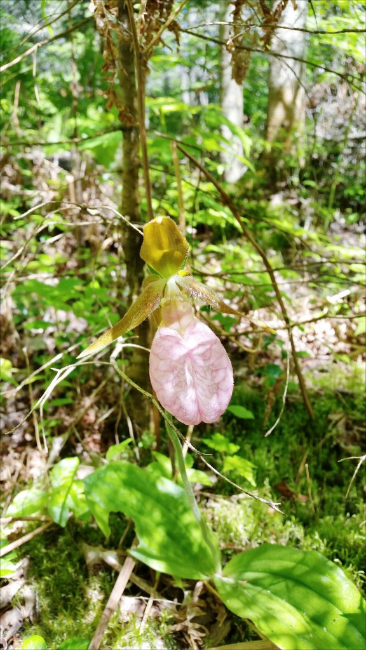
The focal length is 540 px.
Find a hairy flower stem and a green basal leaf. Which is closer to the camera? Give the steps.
Hairy flower stem: at (190, 490), depth ≈ 29.3 cm
Green basal leaf: at (152, 518), depth ≈ 32.9 cm
Comparison: 29.3 < 32.9
Answer: hairy flower stem
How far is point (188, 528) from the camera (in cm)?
33.4
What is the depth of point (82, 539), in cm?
37.4
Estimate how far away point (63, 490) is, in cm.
35.8
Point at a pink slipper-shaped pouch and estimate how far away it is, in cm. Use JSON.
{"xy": [189, 367], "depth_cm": 23.7}
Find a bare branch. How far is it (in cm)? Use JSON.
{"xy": [267, 267], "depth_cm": 40.5}
